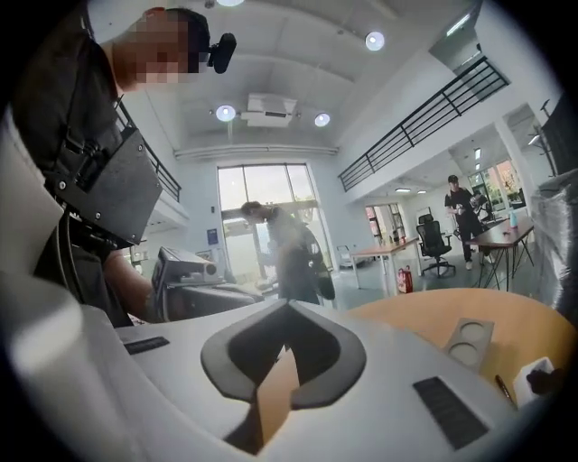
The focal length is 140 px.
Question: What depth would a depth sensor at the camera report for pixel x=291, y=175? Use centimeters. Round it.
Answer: 682 cm

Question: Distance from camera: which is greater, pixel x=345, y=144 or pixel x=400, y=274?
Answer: pixel x=345, y=144

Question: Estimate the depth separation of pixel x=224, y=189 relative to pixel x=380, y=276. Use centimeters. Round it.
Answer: 181 cm

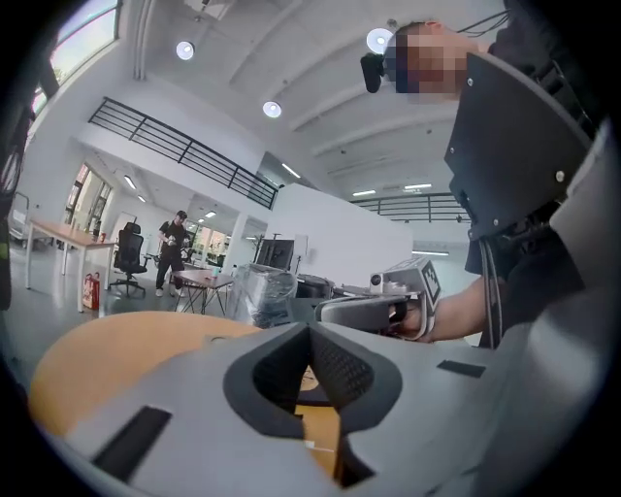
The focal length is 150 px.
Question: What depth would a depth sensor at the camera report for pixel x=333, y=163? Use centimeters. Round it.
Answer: 816 cm

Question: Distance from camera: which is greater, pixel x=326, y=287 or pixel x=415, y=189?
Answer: pixel x=415, y=189

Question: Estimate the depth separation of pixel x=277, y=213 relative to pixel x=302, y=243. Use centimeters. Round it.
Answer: 215 cm

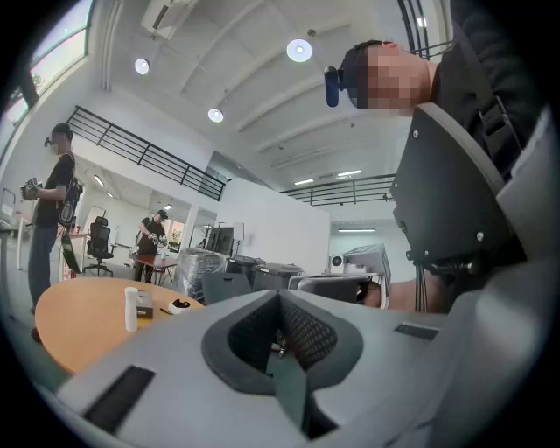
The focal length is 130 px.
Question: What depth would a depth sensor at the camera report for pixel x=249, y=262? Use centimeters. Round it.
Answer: 274 cm

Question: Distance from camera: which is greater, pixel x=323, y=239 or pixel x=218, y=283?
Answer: pixel x=323, y=239

